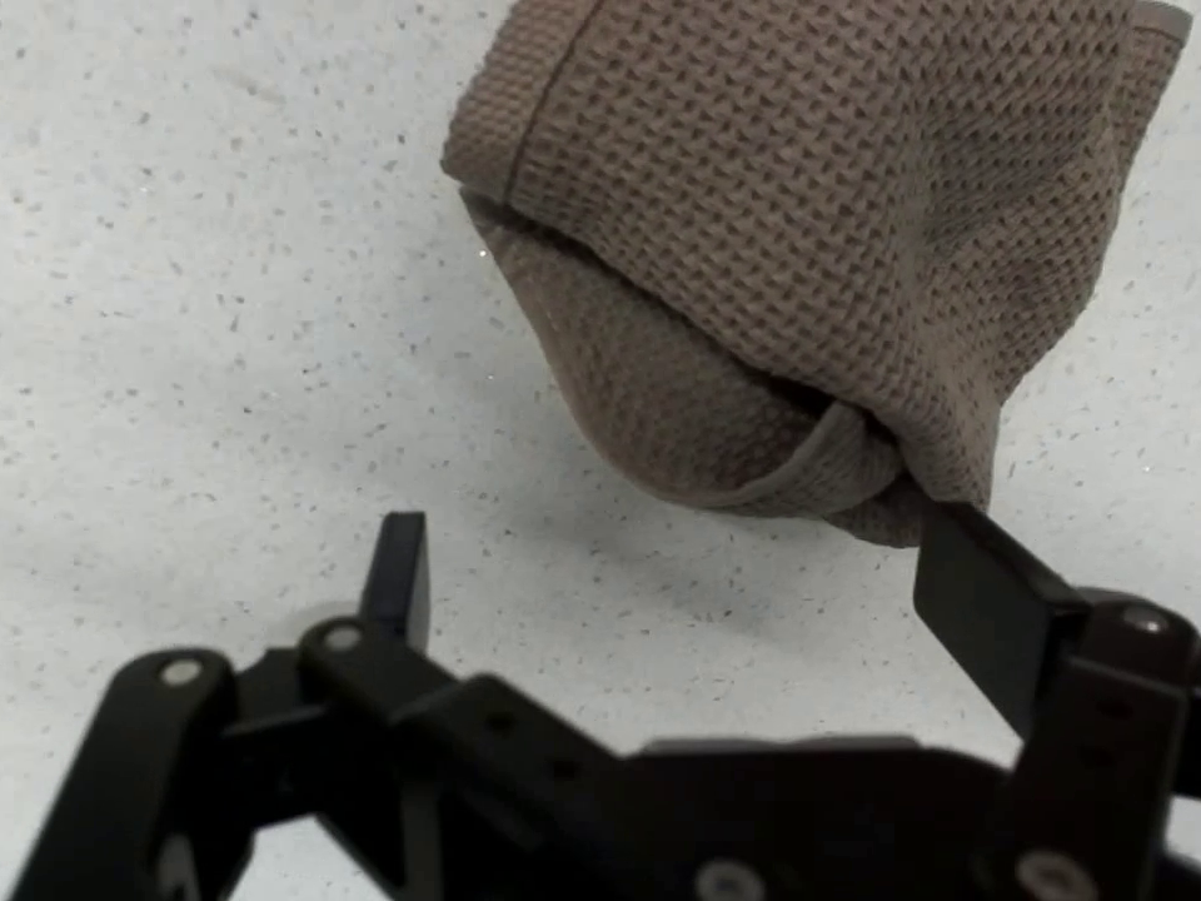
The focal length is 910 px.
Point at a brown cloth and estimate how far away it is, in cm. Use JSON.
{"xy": [791, 183], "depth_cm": 18.6}
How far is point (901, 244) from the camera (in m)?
0.197
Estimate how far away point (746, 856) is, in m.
0.071
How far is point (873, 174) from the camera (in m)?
0.186
